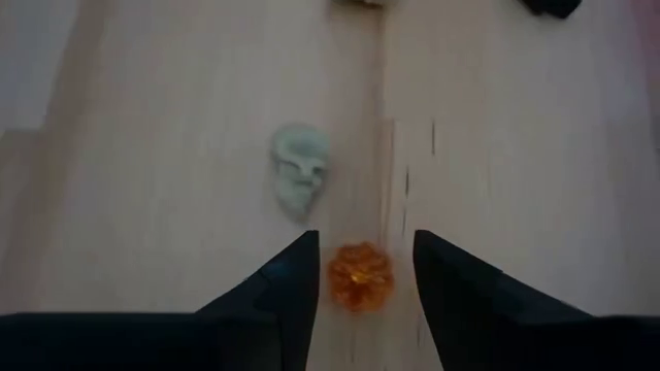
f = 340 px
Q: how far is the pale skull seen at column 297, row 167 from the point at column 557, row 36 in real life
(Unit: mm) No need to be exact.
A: About 131 millimetres, straight-line.
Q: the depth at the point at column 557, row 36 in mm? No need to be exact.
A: The depth is 150 millimetres.
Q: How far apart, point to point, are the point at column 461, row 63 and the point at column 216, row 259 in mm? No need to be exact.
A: I get 130 millimetres.
